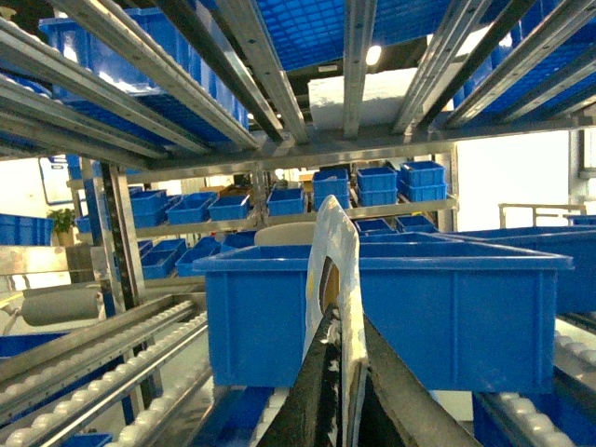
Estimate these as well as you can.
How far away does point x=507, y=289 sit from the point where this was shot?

approximately 46.6 centimeters

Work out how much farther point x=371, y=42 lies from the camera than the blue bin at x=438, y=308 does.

approximately 10.6 centimeters

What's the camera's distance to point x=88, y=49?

approximately 70.6 centimeters

